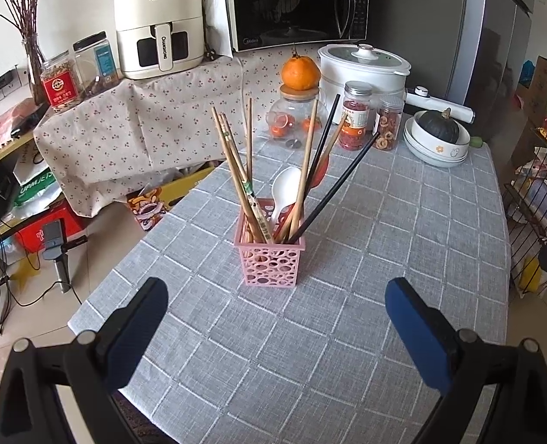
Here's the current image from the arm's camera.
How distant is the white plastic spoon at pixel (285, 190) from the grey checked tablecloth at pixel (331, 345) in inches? Approx. 7.9 in.
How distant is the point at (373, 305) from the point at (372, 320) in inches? Approx. 0.8 in.
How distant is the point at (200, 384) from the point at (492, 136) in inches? Approx. 65.5 in.
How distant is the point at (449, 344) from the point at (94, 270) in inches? Approx. 33.4 in.
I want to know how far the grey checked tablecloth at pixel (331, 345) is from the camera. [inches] Approx. 11.9 in.
